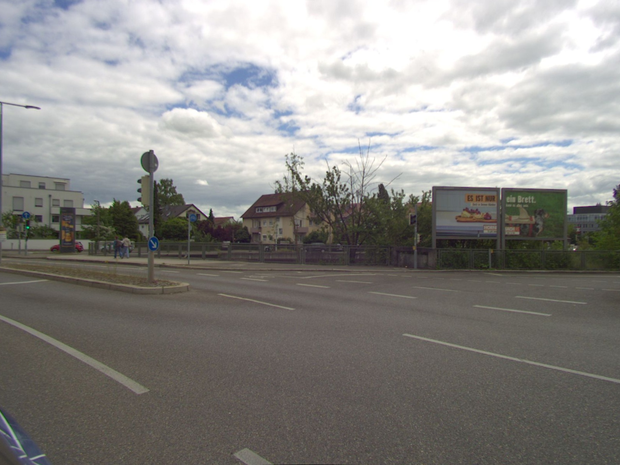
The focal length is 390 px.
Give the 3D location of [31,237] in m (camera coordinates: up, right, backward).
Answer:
(-0.82, -45.56, -63.65)

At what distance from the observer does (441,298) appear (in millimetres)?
9884

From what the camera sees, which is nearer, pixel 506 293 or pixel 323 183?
pixel 506 293

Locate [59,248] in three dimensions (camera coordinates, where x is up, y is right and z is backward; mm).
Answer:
(-2054, -32997, -51237)

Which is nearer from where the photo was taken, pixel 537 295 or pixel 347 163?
pixel 537 295

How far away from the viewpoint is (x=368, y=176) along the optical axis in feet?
74.5

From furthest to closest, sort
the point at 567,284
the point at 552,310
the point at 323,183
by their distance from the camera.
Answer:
1. the point at 323,183
2. the point at 567,284
3. the point at 552,310

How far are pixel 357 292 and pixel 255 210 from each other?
67.5m

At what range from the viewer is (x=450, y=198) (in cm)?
2119

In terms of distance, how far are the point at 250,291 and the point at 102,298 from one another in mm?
3745

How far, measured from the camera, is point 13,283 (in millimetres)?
13319

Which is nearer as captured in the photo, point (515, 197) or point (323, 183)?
point (515, 197)

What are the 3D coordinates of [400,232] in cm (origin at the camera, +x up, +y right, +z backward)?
(-1, 526, -2242)

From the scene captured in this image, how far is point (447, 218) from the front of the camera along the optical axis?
21.2 metres

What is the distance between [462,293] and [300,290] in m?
4.65

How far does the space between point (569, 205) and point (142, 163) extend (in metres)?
22.1

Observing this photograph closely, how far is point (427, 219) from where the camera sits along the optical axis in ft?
71.8

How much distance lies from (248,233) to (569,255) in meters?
62.4

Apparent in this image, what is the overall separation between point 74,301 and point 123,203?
2797 inches

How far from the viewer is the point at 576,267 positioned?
21382mm

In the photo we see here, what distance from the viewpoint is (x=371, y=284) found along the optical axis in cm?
1346

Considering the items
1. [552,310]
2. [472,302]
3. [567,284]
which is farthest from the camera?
[567,284]

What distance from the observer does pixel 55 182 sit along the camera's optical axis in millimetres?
69869
